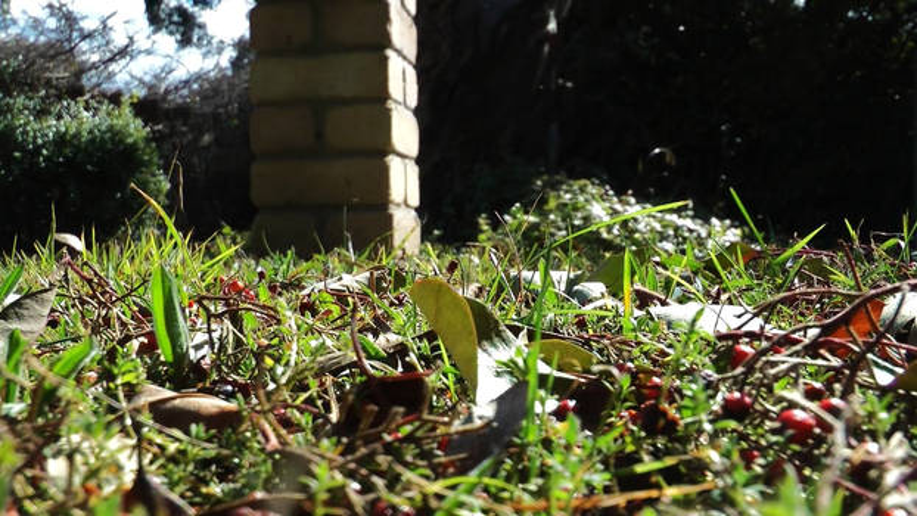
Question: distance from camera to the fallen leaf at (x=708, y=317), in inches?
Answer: 24.1 in

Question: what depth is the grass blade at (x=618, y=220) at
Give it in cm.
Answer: 64.2 cm

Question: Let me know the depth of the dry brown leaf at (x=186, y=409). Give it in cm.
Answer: 48.7 cm

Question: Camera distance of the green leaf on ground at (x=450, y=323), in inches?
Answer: 20.2 in

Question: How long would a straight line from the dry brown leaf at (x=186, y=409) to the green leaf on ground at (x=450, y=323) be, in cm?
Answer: 11.0 cm

